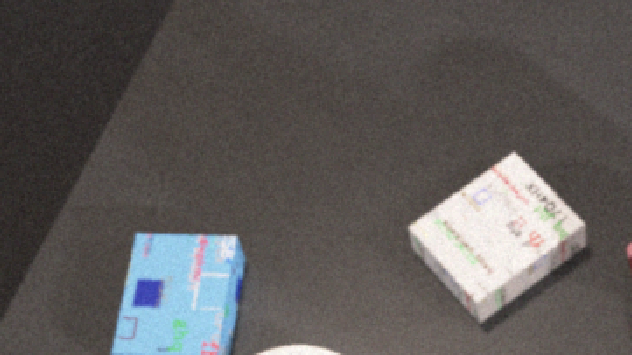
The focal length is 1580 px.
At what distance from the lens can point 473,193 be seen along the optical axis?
1036mm

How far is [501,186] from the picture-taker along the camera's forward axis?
103.6 cm

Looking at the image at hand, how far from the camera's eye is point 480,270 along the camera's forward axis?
100.5 centimetres

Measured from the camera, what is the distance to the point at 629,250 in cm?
101.7

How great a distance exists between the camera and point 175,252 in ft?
3.434

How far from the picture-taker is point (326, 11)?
1.173 m

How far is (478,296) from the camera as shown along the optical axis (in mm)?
996

